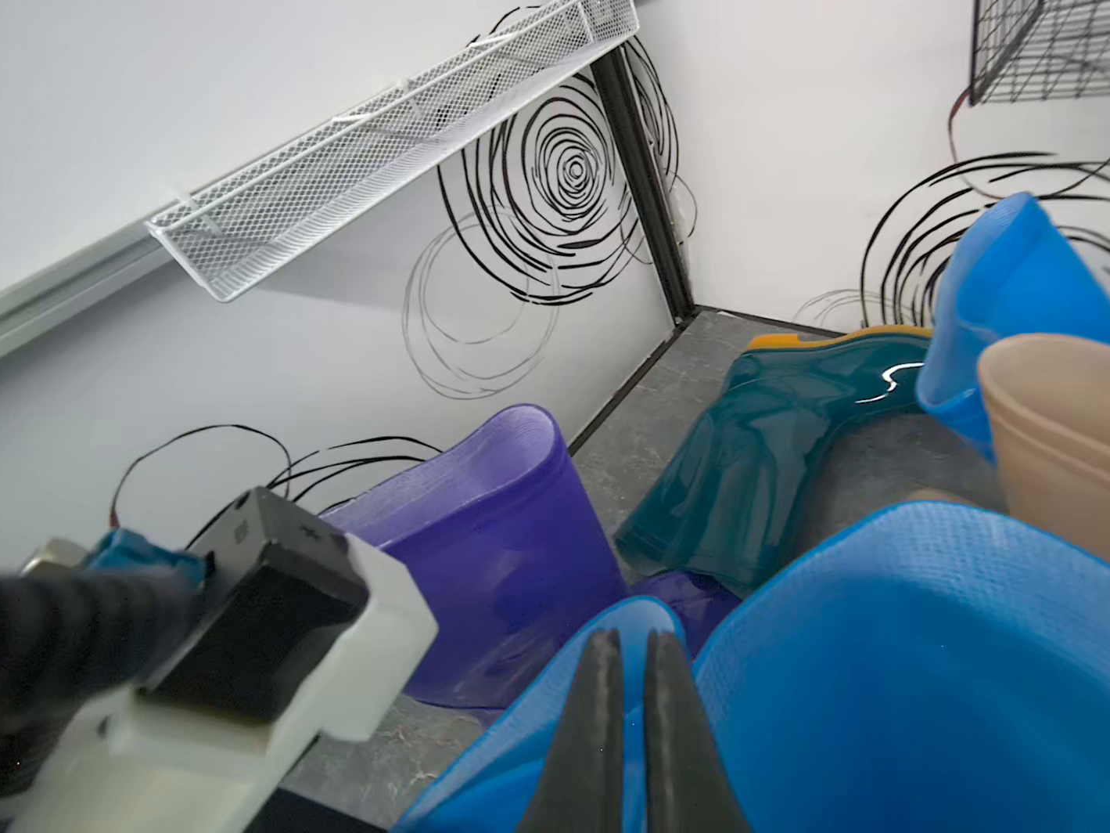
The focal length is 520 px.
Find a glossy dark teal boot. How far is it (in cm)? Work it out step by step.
Pixel: (717, 517)
Edge pixels: (665, 568), (878, 328)
Size in pixels = √((878 - 665)² + (568 - 328)²) = 321 px
Real size ≈ 28.9 cm
Depth = focal length × real size / size in pixels = 520 × 28.9 / 321 = 46.8 cm
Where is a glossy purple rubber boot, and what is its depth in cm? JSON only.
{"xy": [483, 517], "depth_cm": 24.9}
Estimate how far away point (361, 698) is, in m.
0.11
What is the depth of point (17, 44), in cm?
32.0
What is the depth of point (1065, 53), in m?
0.39
